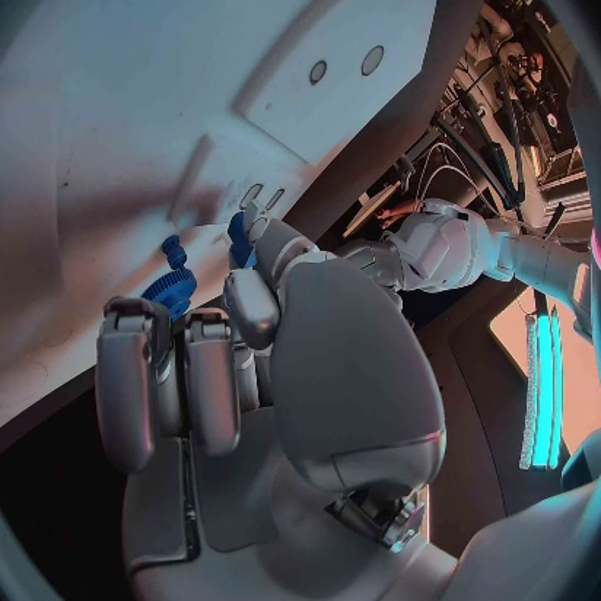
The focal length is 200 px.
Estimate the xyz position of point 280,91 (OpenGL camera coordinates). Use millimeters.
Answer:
(-9, 82, -75)

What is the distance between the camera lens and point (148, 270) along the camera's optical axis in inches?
4.58

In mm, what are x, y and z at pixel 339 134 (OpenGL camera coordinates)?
(38, 122, -156)

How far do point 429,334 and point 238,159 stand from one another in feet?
10.39

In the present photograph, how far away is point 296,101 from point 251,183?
0.05 m

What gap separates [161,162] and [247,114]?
4.5cm

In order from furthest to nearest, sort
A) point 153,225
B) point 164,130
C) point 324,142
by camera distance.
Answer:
point 324,142 → point 153,225 → point 164,130

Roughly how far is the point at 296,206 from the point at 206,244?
14.1 cm

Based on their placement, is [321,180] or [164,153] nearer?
[164,153]

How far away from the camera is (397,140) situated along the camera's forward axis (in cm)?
33.0

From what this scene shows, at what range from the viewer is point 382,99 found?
149 mm

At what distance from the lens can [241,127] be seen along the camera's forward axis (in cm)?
8.5

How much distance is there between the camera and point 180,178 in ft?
0.27

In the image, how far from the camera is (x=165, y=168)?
70 millimetres

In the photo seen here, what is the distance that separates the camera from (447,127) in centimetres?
39.5

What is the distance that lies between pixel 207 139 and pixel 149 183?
1.30 inches

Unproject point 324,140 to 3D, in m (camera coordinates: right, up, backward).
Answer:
(0.022, 0.109, -0.147)

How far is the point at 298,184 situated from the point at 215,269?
122 millimetres

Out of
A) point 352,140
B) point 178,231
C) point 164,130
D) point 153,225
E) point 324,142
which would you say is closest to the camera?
point 164,130

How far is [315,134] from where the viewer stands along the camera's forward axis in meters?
0.13

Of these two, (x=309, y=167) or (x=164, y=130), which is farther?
(x=309, y=167)

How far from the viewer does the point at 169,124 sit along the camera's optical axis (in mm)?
56
